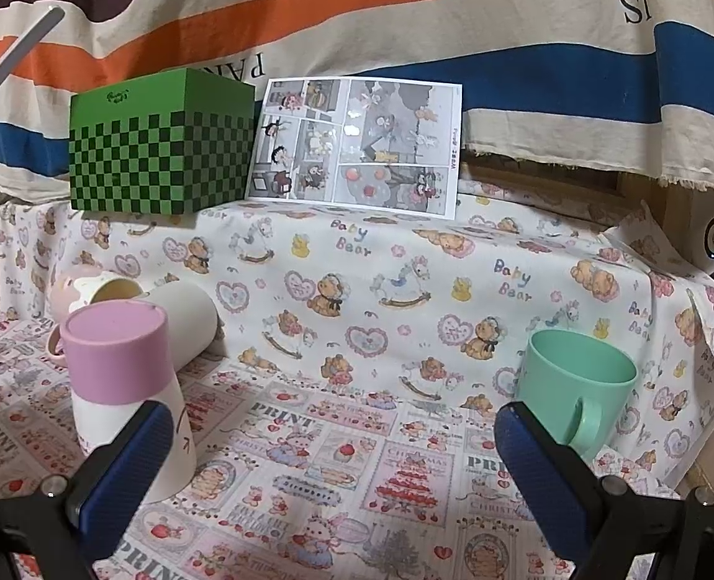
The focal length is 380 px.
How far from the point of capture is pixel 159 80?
0.261m

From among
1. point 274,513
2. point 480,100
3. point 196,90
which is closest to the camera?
point 274,513

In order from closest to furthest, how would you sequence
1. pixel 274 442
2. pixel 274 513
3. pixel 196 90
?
pixel 274 513
pixel 274 442
pixel 196 90

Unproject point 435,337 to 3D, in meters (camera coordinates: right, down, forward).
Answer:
(0.063, 0.038, 0.298)

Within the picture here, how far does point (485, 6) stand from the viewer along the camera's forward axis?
27.6 centimetres

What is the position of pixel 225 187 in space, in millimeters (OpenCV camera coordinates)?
(-131, -104, 359)

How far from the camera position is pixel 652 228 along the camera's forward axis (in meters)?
0.320

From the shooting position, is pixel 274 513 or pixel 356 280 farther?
pixel 356 280

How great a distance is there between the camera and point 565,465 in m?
0.072

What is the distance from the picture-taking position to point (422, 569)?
0.161m

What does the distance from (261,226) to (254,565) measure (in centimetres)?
24.9

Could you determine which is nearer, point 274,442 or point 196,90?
point 274,442

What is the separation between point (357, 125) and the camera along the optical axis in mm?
380

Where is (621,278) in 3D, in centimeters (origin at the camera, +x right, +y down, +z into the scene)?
(21.4, -1.0, 25.3)

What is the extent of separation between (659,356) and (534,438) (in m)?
0.266

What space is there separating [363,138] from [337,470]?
12.40 inches

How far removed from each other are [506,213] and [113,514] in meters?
0.388

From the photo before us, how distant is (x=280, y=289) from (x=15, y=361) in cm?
29.7

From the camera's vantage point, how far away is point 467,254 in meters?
0.277

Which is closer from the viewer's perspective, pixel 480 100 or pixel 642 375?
pixel 642 375

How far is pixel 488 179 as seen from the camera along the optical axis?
371mm

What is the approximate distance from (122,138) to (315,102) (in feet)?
0.690

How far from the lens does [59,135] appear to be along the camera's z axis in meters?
0.352
